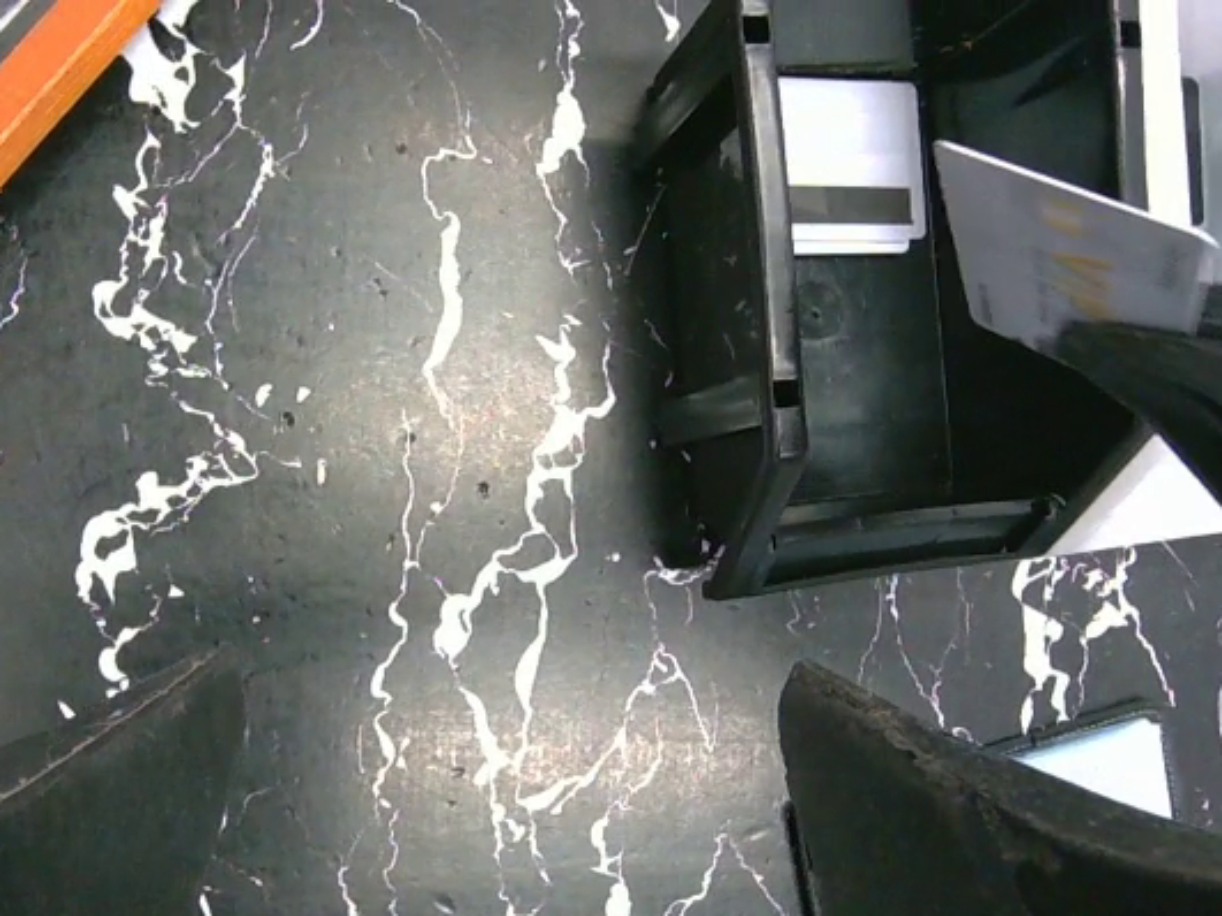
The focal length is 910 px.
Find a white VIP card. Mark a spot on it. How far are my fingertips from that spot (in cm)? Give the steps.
Where the fingertips would meet: at (508, 673), depth ≈ 14.9 cm
White VIP card: at (1055, 254), depth ≈ 18.8 cm
Forward = object depth − fingertip depth = 18.8 − 14.9 = 3.9 cm
Right of the fingertips ≈ 11.5 cm
Down from the fingertips ≈ -8.3 cm
Total distance = √(forward² + right² + down²) = √(3.9² + 11.5² + (-8.3)²) = 14.7 cm
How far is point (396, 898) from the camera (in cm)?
28.8
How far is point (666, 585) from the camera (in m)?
0.303
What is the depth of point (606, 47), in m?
0.292
